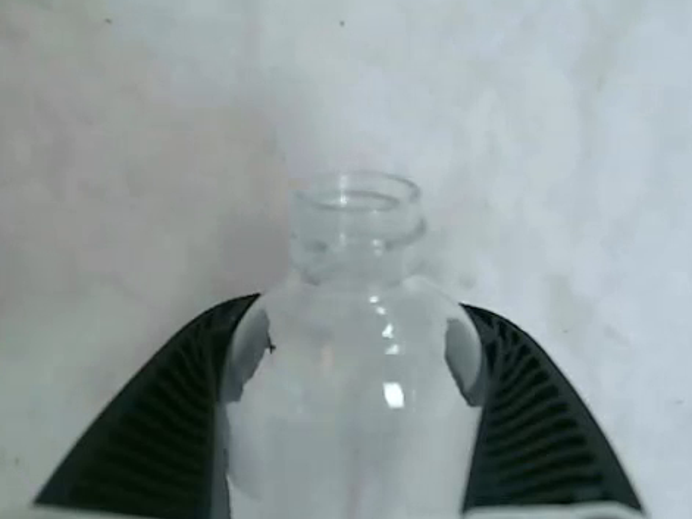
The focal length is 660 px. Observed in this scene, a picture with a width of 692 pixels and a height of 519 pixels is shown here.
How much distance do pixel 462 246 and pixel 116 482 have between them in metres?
0.085

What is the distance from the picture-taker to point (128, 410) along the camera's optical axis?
3.95 inches

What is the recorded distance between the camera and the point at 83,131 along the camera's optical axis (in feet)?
0.454

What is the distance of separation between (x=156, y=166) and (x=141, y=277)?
0.94 inches

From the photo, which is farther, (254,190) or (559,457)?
(254,190)

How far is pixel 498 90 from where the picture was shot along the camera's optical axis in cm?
13.9

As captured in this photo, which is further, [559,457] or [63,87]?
[63,87]

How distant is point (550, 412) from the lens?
10.0 cm

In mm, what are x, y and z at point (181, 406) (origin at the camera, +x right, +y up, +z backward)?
(-25, -23, -103)

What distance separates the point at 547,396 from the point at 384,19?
0.082 m

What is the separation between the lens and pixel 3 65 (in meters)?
0.136

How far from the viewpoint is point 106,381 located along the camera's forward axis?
0.149 metres

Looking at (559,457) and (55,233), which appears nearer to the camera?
(559,457)

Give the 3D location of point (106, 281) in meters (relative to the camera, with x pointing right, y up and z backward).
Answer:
(-0.051, -0.005, -0.144)

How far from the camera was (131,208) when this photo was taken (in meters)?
0.142

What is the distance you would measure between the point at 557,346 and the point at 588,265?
0.020 m

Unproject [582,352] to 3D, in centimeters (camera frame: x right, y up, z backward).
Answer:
(5.4, -2.1, -15.1)

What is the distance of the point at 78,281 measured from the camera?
0.144m

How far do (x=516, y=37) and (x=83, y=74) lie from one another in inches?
3.52

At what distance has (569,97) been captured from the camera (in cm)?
14.0
